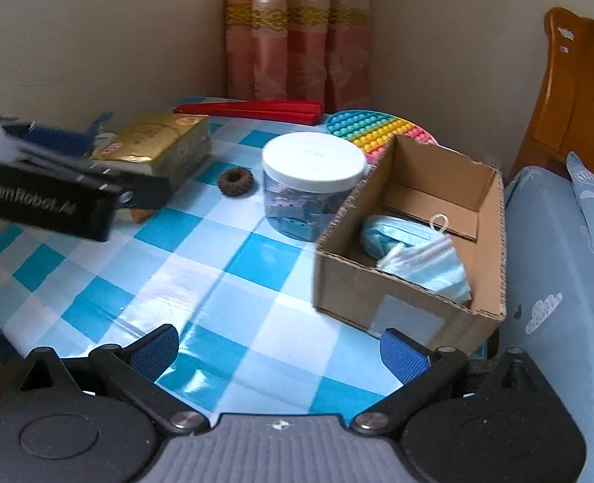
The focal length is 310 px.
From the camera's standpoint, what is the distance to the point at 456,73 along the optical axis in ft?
3.018

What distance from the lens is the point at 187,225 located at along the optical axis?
31.3cm

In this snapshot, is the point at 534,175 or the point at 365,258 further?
the point at 534,175

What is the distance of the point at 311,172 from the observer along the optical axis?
0.884 feet

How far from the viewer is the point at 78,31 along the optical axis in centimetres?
29.9

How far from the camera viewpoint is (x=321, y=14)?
1.883 feet

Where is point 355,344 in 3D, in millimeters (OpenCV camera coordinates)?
(45, 78, 228)

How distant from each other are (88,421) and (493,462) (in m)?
0.078

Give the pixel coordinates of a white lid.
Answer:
[312, 182]

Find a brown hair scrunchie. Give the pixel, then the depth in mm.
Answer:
(235,182), 345 mm

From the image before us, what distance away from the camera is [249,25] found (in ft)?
1.973

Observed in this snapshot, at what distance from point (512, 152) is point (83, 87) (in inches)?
53.24

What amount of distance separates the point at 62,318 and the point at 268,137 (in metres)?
0.383

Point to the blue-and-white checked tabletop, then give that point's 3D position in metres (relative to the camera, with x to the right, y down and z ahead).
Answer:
[224,274], at (-0.064, 0.029, 0.269)

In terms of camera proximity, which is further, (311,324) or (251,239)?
(251,239)

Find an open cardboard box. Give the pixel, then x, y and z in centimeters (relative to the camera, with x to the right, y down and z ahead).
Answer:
(413, 304), at (7.5, 4.0, 19.0)

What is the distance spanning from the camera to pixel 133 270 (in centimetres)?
26.3

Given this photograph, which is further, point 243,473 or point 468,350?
point 468,350

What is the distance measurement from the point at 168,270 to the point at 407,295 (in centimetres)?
20.3

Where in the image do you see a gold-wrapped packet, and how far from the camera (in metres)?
[156,145], 0.318 metres

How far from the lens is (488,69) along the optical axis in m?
0.856

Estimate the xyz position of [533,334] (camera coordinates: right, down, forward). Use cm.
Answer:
(54.7, 20.3, 54.5)

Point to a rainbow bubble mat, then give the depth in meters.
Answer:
(375,127), 0.504 meters
